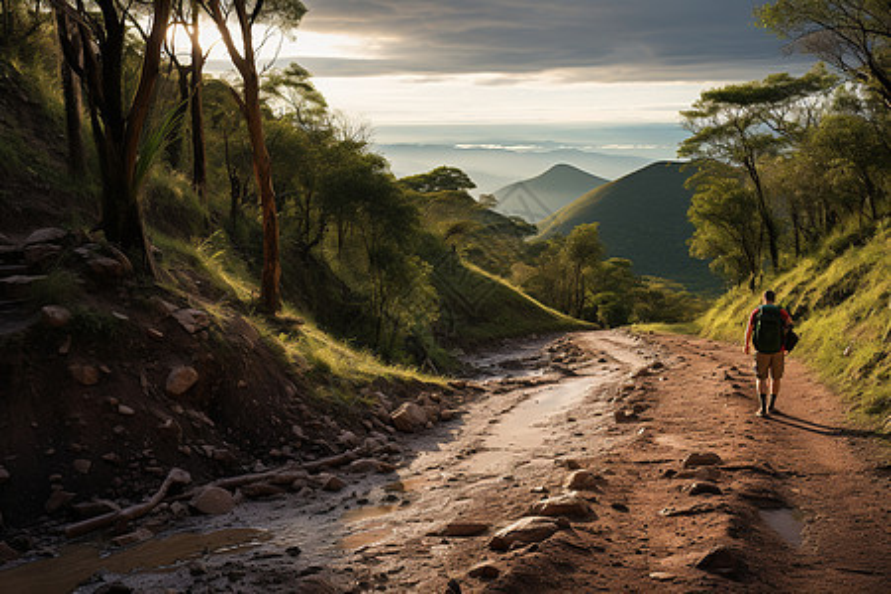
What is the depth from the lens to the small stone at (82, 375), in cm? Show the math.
Opposite edges: (70, 373), (99, 373)
Physical size across the line of sight ≈ 36.7 cm
Size in the image = 99 − 70 = 29 px
Focal length ≈ 570 px
Depth = focal length × physical size / size in the image = 570 × 36.7 / 29 = 721.3 cm
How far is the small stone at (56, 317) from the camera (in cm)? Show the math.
Opposite edges: (41, 316), (72, 316)
Physical size across the line of sight ≈ 38.8 cm
Size in the image = 72 − 41 = 31 px
Depth = focal length × physical size / size in the image = 570 × 38.8 / 31 = 713.4 cm
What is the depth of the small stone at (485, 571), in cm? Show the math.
Opposite edges: (467, 575), (499, 568)
Physical size across the line of sight ≈ 25.7 cm
Size in the image = √((499 − 467)² + (575 − 568)²) = 33 px
Depth = focal length × physical size / size in the image = 570 × 25.7 / 33 = 443.9 cm
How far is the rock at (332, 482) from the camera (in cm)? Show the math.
Opposite edges: (321, 483), (346, 485)
Physical size across the line of sight ≈ 35.5 cm
Size in the image = √((346 − 321)² + (485 − 483)²) = 25 px
Depth = focal length × physical size / size in the image = 570 × 35.5 / 25 = 809.4 cm
